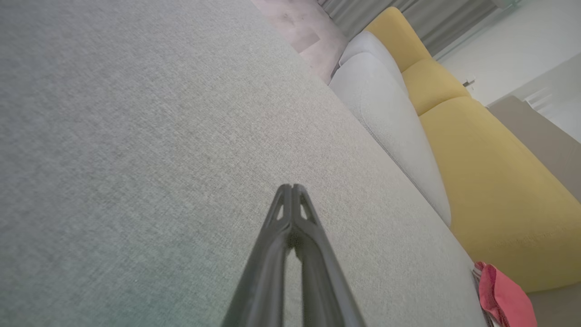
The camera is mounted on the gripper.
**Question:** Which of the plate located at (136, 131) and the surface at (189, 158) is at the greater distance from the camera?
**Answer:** I can't find the plate in this picture.

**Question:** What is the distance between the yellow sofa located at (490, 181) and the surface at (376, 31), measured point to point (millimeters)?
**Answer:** 2246 millimetres.

